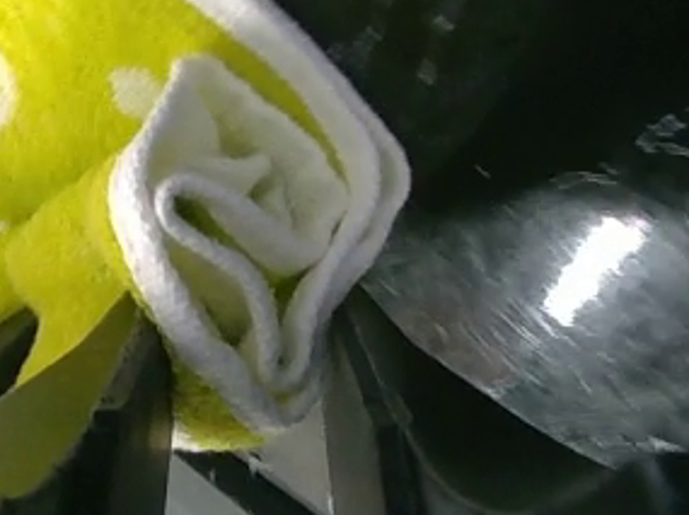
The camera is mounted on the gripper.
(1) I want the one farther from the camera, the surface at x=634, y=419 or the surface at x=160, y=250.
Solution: The surface at x=634, y=419
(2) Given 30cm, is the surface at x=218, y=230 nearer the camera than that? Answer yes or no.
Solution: Yes
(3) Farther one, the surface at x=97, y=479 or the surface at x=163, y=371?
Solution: The surface at x=163, y=371
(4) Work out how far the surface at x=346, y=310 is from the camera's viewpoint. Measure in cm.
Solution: Around 12.4cm
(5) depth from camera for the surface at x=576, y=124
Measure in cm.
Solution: Around 11.3cm
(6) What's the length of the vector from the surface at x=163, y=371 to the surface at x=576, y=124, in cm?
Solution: Around 5.8cm
